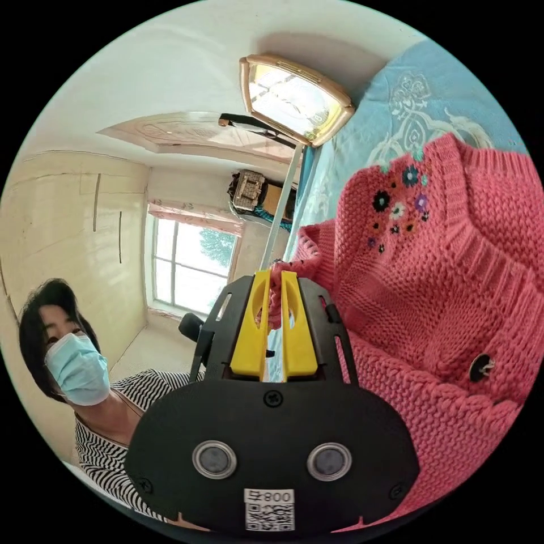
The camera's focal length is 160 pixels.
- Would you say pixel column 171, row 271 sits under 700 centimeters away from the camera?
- yes
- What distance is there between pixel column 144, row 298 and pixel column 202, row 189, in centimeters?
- 305.7 centimeters
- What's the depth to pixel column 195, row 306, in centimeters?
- 384.1 centimeters
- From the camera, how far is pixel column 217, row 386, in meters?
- 0.047 meters
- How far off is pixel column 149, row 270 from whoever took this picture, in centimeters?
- 317.8 centimeters
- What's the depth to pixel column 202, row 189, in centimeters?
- 247.2 centimeters
